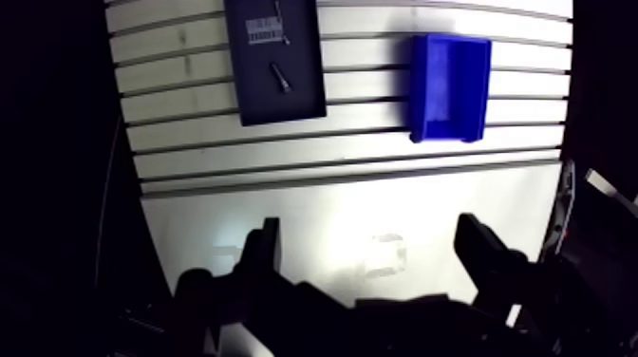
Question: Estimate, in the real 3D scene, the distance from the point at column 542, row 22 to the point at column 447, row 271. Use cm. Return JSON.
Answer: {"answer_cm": 50.9}

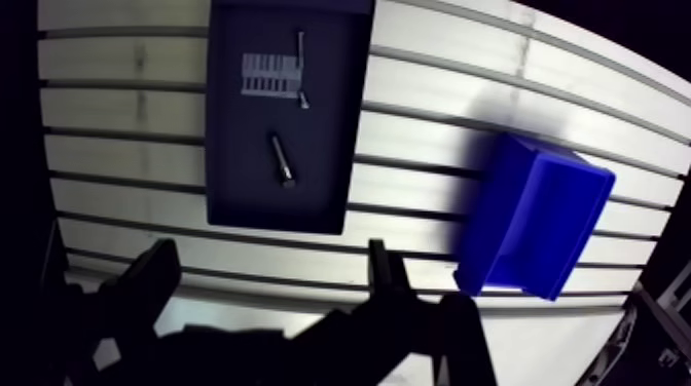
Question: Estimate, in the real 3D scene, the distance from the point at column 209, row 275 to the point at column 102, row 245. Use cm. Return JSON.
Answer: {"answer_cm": 13.2}

